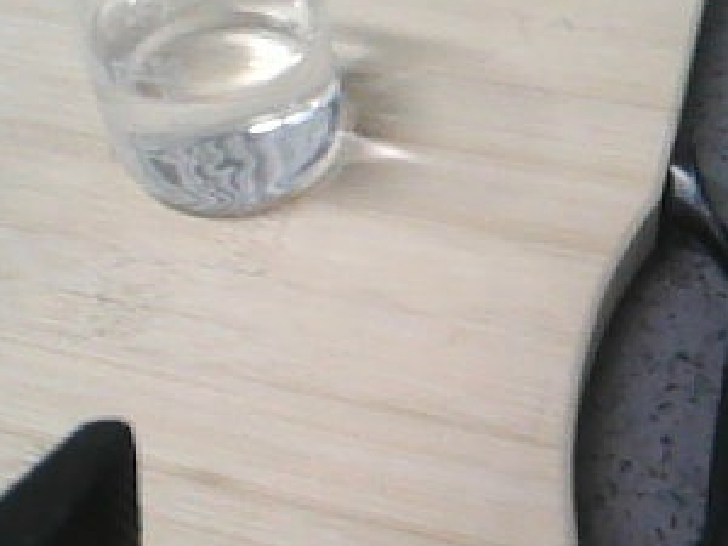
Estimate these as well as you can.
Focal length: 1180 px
Pixel column 600, row 15 lies at roughly 25.1 centimetres from the camera.
The segment joining pixel column 156, row 433 and pixel column 651, row 86 has a length of 11.8 centimetres.
Pixel column 651, row 86 is at a depth of 23.6 centimetres.
